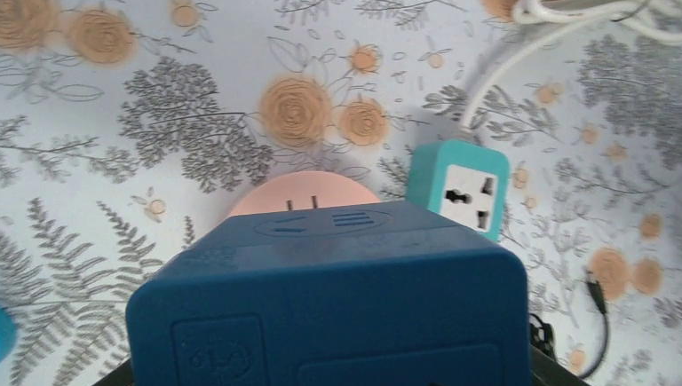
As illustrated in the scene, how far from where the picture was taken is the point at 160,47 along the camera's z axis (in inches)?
7.86

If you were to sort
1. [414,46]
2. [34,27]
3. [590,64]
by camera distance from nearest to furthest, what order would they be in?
[34,27] < [414,46] < [590,64]

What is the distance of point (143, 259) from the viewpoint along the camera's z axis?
0.197 meters

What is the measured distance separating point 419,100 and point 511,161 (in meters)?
0.078

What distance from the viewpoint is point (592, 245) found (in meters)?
0.285

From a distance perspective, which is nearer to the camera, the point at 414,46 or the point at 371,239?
the point at 371,239

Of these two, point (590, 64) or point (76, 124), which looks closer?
point (76, 124)

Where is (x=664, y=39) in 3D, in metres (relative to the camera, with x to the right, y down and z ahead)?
(0.236, -0.112, 0.284)

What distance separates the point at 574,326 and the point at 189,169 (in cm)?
28.5

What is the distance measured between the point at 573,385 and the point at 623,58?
1.057ft

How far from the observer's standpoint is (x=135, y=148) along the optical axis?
0.643 feet

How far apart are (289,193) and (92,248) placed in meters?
0.104

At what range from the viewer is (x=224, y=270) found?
56 mm

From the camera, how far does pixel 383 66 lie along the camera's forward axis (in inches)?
9.31

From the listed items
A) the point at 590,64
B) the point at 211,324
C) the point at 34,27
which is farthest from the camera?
the point at 590,64

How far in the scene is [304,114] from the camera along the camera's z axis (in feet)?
0.728

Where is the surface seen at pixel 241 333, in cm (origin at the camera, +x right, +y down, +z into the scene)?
(-1.4, 2.0, 5.4)

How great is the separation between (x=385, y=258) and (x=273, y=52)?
0.621 feet

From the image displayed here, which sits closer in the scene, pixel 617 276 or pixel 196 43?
pixel 196 43

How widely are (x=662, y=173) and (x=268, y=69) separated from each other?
31.1 centimetres

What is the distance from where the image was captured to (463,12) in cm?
25.3

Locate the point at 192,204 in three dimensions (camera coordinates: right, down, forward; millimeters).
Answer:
(-80, 6, 204)

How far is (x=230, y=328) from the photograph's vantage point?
0.054 metres
